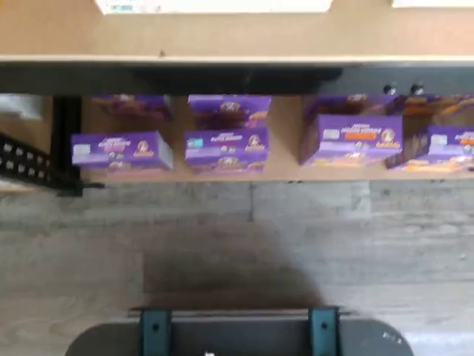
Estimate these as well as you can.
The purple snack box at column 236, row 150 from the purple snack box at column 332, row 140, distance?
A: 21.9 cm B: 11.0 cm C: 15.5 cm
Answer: C: 15.5 cm
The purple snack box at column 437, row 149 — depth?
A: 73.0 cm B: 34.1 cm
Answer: A: 73.0 cm
